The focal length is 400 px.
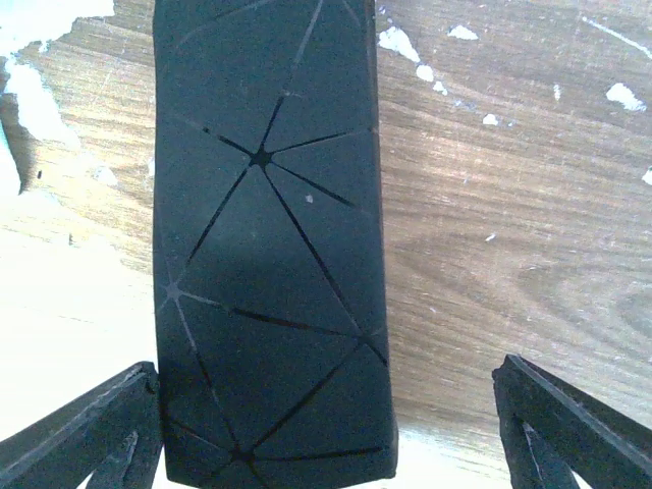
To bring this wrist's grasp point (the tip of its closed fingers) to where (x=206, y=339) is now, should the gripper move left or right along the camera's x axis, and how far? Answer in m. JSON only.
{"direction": "left", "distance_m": 0.026}

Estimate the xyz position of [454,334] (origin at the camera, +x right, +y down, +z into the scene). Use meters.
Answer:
(0.037, 0.026, 0.116)

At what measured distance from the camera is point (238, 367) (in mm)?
85

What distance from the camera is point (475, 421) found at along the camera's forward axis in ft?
0.382

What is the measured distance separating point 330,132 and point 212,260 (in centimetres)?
3.7

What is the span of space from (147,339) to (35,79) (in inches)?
3.37

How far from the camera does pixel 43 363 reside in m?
0.120

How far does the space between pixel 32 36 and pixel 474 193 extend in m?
0.141

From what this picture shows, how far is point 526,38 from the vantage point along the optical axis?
0.379 ft

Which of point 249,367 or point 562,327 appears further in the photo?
point 562,327

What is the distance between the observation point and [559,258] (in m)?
0.116

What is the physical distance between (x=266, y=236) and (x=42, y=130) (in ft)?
0.290

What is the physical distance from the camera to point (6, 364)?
120 mm

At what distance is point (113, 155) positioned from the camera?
11.9 cm

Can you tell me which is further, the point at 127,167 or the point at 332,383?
the point at 127,167

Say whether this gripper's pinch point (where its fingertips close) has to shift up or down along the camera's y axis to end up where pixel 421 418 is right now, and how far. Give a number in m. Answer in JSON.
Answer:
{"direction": "down", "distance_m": 0.018}

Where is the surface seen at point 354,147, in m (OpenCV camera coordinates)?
(0.006, -0.021, 0.083)

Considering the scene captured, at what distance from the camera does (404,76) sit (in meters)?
0.116

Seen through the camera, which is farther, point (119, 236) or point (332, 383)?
point (119, 236)

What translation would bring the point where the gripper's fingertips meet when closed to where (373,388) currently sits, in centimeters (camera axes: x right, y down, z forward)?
(0.9, -0.3, -1.2)

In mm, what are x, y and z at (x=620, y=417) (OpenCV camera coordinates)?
(48, 28, 65)

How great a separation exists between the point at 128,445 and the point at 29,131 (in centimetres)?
9.8

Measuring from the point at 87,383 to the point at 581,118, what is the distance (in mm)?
167

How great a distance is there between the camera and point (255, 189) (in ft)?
0.273

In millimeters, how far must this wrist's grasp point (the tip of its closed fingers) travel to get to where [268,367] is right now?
19
